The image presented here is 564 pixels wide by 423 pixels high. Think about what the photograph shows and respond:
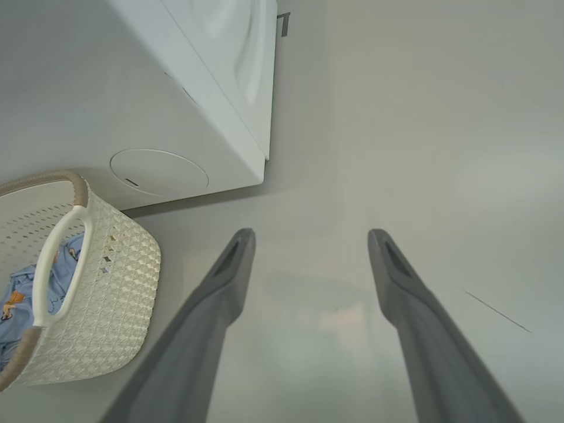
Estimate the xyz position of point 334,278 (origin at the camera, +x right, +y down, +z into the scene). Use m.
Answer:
(0.063, 0.080, 0.339)

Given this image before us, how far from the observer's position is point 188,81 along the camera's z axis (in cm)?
27.3

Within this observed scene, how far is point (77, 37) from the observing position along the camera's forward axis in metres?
0.229

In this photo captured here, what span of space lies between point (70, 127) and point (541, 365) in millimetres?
509

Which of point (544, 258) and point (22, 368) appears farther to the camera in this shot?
point (544, 258)

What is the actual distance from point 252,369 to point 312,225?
7.53 inches

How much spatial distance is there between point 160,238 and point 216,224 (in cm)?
10.0

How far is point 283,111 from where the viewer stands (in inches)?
20.56

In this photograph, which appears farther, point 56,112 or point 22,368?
point 56,112

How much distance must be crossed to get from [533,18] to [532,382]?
1.710 ft

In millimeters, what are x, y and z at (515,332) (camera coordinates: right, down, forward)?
(222, 115, 249)

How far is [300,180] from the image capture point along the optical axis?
1.415 feet

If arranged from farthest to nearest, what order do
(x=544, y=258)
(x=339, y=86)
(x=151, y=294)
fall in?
(x=339, y=86), (x=151, y=294), (x=544, y=258)

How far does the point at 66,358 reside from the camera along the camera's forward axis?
276 millimetres

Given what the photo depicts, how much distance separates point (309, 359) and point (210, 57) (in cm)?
34.0

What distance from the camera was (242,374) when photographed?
0.321m

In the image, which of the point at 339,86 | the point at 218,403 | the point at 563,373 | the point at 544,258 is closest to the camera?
the point at 563,373

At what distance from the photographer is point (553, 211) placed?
0.287 m

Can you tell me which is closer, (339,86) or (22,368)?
(22,368)

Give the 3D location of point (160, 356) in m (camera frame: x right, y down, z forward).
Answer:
(-0.026, 0.031, 0.061)

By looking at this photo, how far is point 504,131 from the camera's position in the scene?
35.3 cm

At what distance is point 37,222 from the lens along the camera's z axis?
0.452 metres
